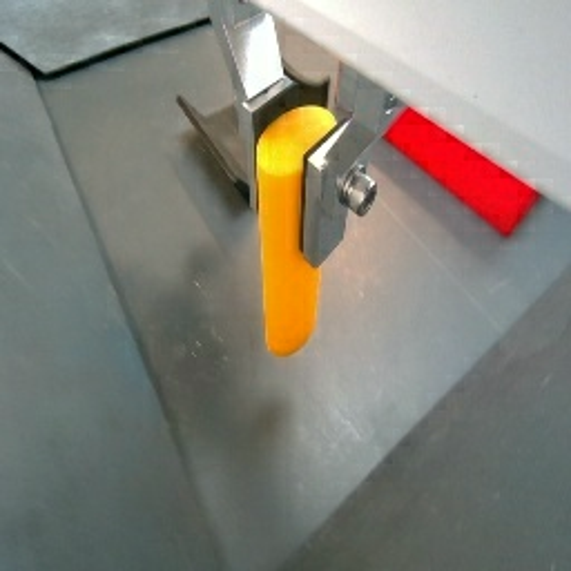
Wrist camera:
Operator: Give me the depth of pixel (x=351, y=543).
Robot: 0.189 metres
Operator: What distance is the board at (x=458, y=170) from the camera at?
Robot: 0.341 metres
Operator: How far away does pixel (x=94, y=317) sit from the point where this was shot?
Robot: 0.249 metres
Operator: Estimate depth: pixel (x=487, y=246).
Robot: 0.324 metres
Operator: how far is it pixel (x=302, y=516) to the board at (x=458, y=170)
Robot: 0.281 metres
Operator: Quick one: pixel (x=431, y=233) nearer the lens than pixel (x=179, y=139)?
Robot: yes
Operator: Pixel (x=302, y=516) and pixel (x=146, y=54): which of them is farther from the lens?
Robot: pixel (x=146, y=54)
